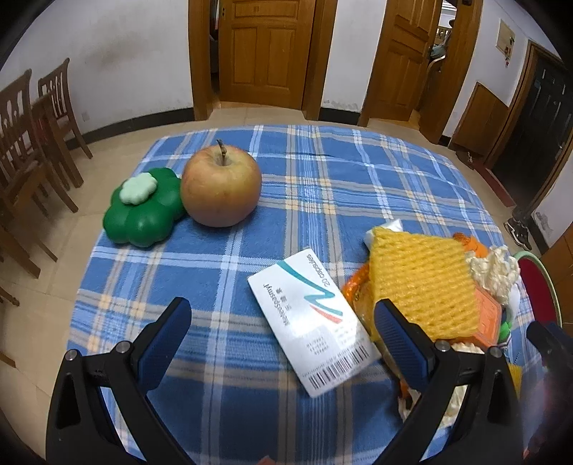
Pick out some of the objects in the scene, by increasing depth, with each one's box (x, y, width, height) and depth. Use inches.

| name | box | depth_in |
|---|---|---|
| yellow knitted cloth | [370, 227, 109, 114] | 4.6 |
| apple | [180, 140, 82, 87] | 5.9 |
| green flower-shaped object | [103, 168, 82, 80] | 6.2 |
| cream crumpled object | [119, 172, 39, 33] | 6.3 |

